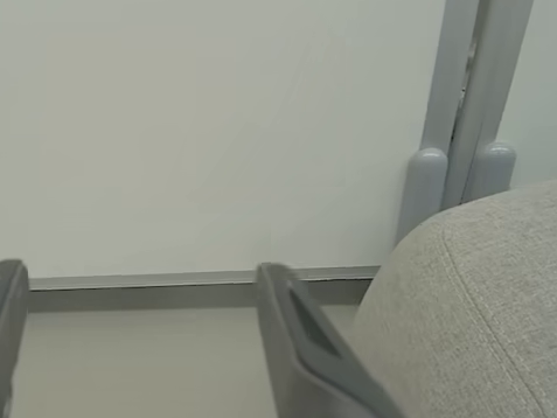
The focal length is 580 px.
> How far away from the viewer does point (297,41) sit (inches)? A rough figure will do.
23 in.
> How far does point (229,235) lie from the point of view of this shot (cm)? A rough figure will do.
70 cm.
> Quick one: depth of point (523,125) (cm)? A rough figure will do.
68 cm.
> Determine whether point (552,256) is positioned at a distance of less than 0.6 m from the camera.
Yes.
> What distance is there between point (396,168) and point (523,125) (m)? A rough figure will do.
0.13 m.
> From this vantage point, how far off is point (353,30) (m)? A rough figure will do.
0.59 m.
